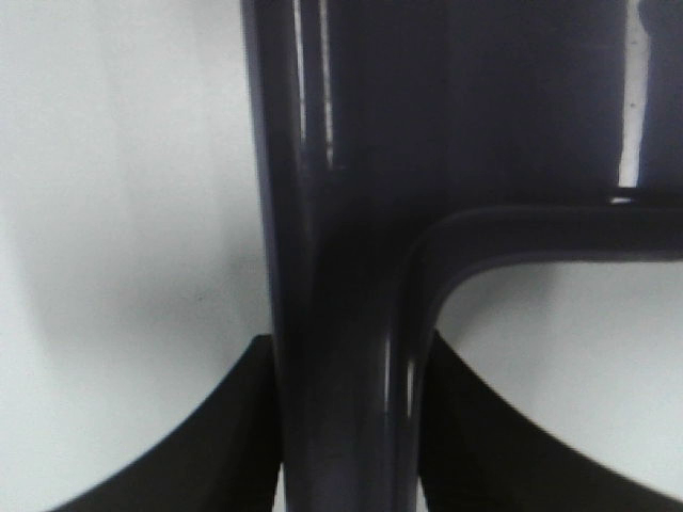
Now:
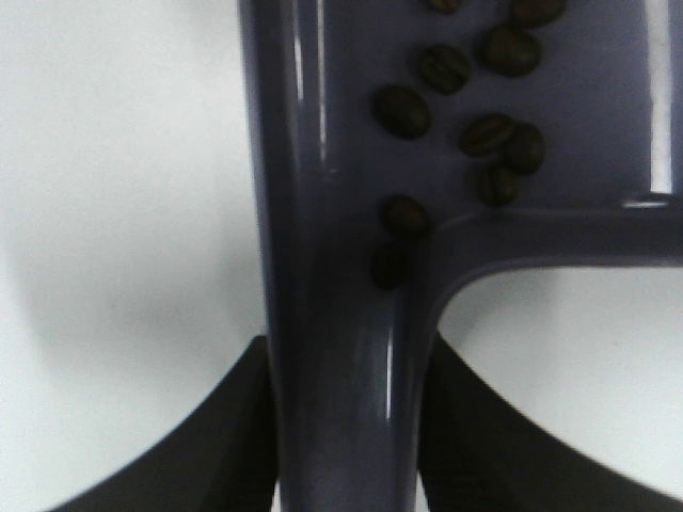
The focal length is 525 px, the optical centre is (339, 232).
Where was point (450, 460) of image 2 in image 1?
on the gripper
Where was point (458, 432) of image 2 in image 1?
on the gripper
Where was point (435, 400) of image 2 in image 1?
on the gripper
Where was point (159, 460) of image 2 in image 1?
on the gripper
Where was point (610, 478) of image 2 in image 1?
on the gripper
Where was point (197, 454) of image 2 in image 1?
on the gripper
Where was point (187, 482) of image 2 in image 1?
on the gripper
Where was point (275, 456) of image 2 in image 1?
on the gripper
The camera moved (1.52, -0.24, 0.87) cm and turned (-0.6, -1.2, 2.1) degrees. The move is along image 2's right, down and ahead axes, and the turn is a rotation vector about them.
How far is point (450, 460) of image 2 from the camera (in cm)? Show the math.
Match in image 1: it moves with the camera, so can't triangulate
Depth by eye ≈ 9.2 cm
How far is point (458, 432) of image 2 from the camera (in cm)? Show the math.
Match in image 1: it moves with the camera, so can't triangulate
Depth by eye ≈ 8.7 cm
